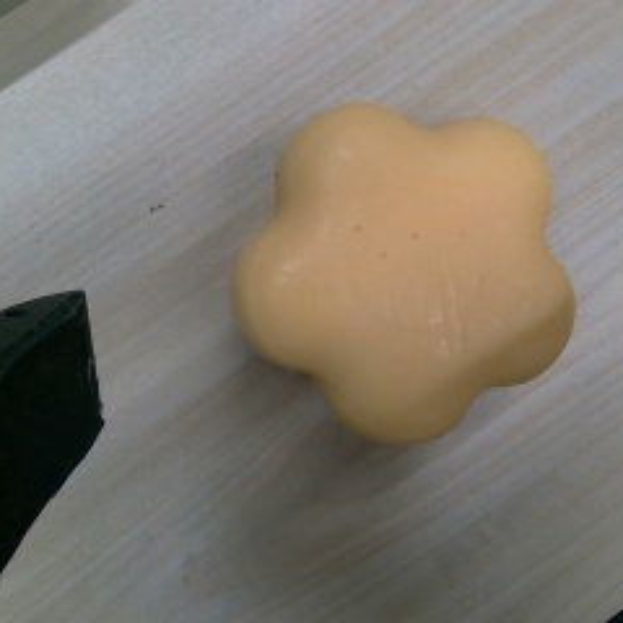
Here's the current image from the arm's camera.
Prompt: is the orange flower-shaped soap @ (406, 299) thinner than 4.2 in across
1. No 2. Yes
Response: 2. Yes

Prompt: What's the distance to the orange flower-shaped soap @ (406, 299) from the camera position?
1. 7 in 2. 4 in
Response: 2. 4 in

